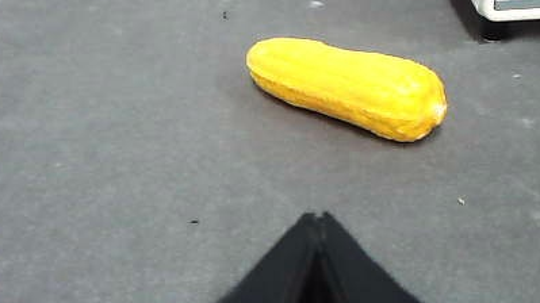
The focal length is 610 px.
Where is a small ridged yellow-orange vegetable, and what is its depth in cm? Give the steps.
Pixel: (391, 95)
Edge pixels: (337, 118), (354, 51)
Size in pixels = sqrt((354 - 337)**2 + (118 - 51)**2) = 69 px
Physical size ~ 4.0 cm
Distance = focal length * physical size / size in pixels = 610 * 4.0 / 69 = 35.4 cm
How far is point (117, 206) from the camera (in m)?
0.315
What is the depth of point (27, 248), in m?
0.292
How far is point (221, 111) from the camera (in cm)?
38.5
